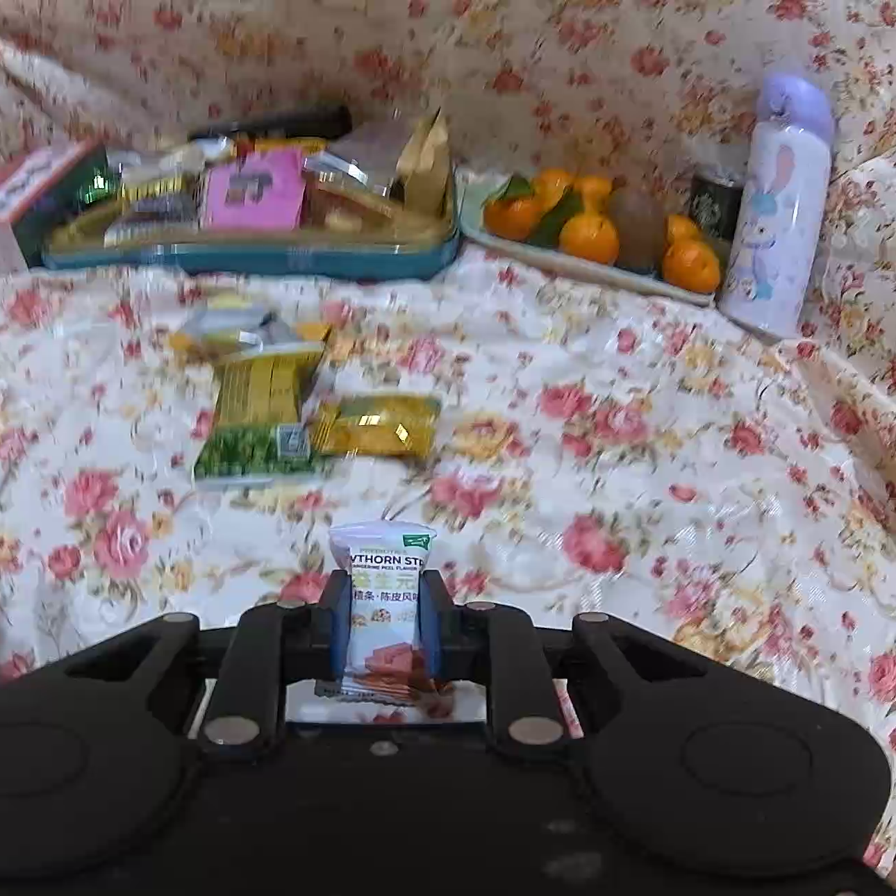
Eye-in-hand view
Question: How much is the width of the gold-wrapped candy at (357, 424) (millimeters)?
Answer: Approximately 25 millimeters

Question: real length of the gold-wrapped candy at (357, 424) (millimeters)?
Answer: Approximately 51 millimeters

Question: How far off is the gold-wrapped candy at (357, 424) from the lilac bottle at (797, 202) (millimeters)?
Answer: Approximately 324 millimeters

